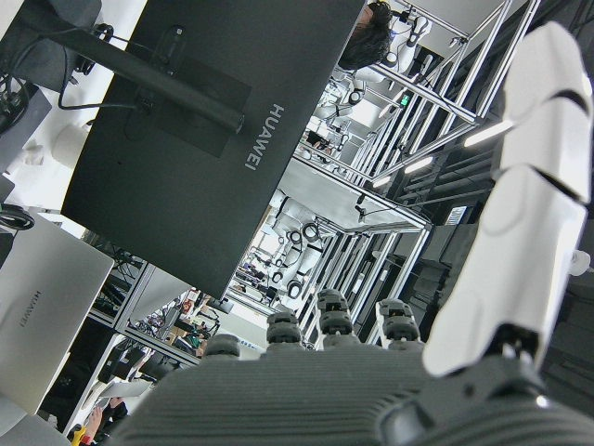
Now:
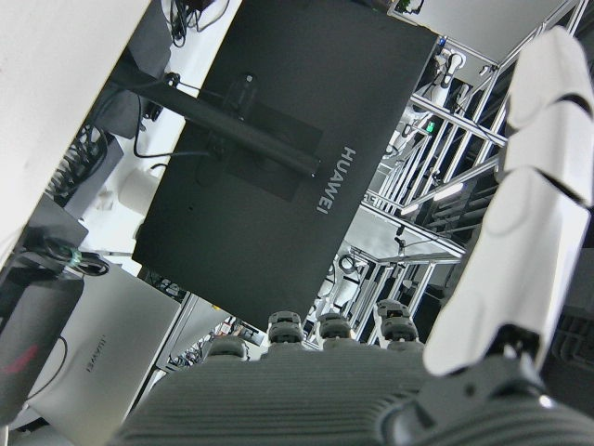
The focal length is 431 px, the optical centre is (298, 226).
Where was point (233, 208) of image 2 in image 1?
[162, 164]
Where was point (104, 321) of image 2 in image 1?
[37, 278]
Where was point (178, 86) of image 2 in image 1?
[111, 40]
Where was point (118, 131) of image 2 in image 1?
[43, 82]
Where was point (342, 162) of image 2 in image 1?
[271, 119]
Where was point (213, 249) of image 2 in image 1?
[142, 205]
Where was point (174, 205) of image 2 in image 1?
[102, 160]
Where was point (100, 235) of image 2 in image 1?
[33, 191]
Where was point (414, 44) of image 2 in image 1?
[344, 0]
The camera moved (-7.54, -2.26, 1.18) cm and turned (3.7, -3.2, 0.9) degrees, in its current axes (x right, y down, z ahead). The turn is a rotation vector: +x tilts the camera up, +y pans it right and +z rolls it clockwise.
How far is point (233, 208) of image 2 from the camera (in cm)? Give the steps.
Same point in image 1: (162, 164)
Lens distortion: small
With the camera's turn undone = (162, 164) rotated by (-3.7, 3.2, -0.9) degrees = (188, 195)
Shift in x = 188 - 233 = -45 px
Pixels from centre = 188 - 298 = -110 px
Depth = (focal length * move right - pixels from centre * move ahead) / shift = (431 * (-7.54) - (-110) * 1.18) / (-45) = (-3249.74 - (-129.8)) / (-45) = -3119.94 / (-45) = 69.3 cm
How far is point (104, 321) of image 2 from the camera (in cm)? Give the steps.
Same point in image 1: (37, 278)
Lens distortion: small
With the camera's turn undone = (37, 278) rotated by (-3.7, 3.2, -0.9) degrees = (67, 308)
Shift in x = 67 - 104 = -37 px
Pixels from centre = 67 - 298 = -231 px
Depth = (focal length * move right - pixels from centre * move ahead) / shift = (431 * (-7.54) - (-231) * 1.18) / (-37) = (-3249.74 - (-272.58)) / (-37) = -2977.16 / (-37) = 80.5 cm
